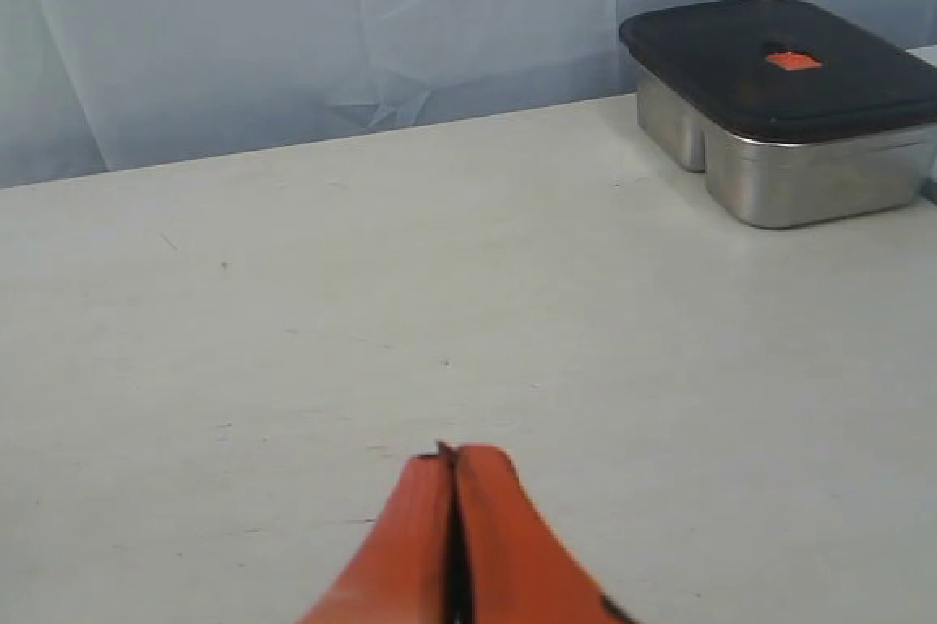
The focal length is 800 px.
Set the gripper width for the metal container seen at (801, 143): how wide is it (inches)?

~9.1 in.

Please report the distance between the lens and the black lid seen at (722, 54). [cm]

~53.3 cm.

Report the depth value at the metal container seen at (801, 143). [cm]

~44.1 cm.

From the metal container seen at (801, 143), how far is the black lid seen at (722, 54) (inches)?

~4.7 in.

